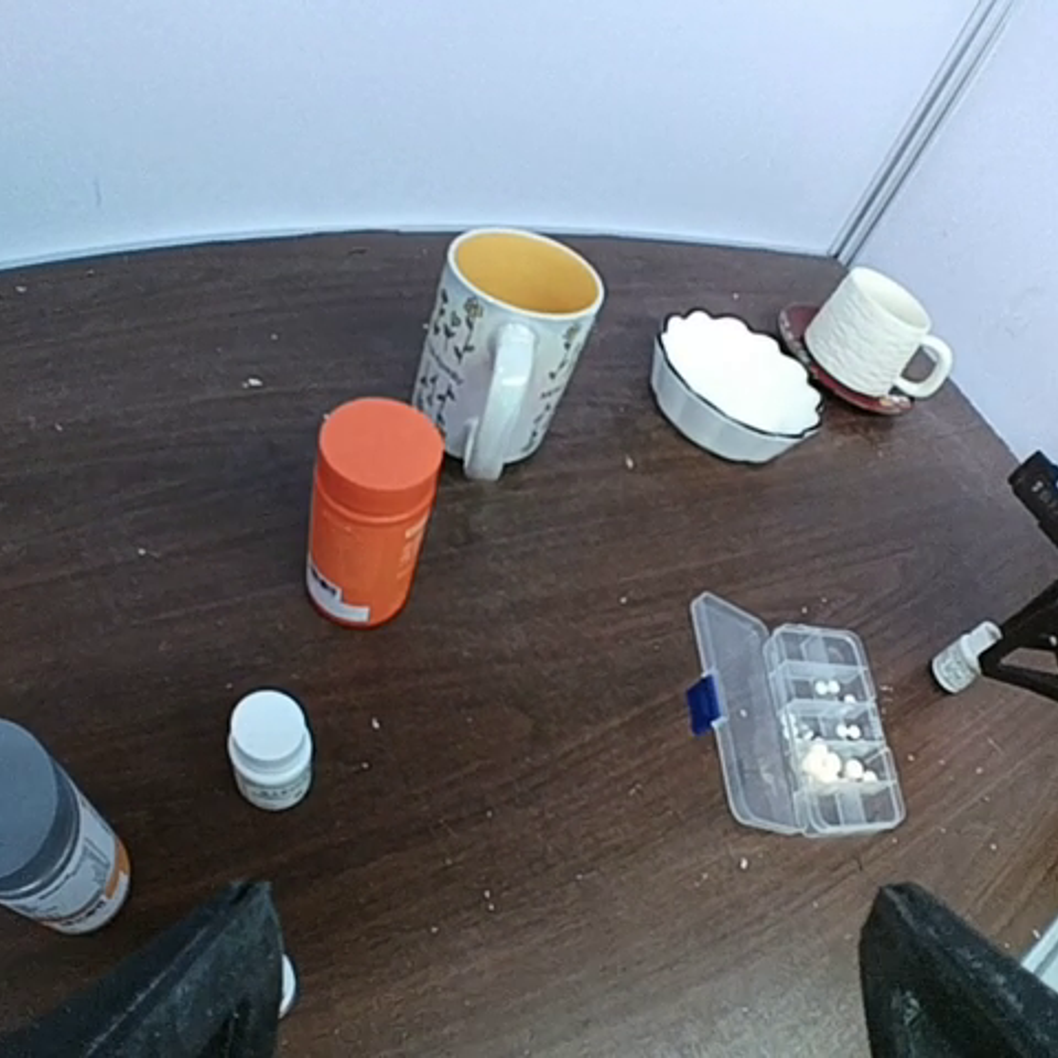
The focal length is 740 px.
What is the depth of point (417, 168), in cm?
57.7
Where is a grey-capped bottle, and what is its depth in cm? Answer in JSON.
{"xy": [7, 825], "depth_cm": 16.0}
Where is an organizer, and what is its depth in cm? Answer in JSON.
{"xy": [801, 728], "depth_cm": 39.4}
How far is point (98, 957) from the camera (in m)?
0.226
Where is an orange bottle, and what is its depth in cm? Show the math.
Location: (371, 512)
Endpoints: (312, 501), (427, 524)
Apparent size = √((427 - 312)² + (524 - 501)²) = 117 px
Actual size ≈ 5.0 cm
Depth = focal length · actual size / apparent size = 740 · 5.0 / 117 = 31.6 cm
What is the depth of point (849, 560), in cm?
51.2
